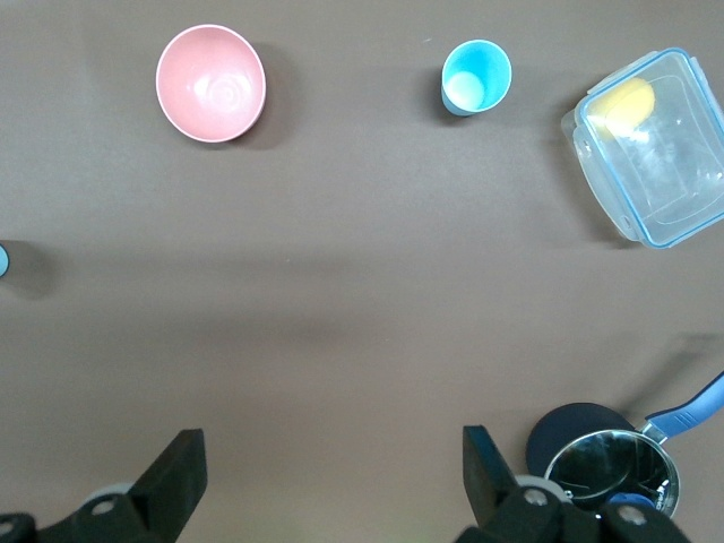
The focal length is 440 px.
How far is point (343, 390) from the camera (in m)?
0.634
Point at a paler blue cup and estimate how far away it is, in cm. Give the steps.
Position in the image: (476, 70)
Opposite edges: (476, 40), (476, 112)
Size in pixels = 112 - 40 = 72 px
Actual size ≈ 8.8 cm
Depth = focal length · actual size / size in pixels = 440 · 8.8 / 72 = 53.8 cm
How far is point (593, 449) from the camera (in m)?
0.562
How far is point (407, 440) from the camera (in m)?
0.642
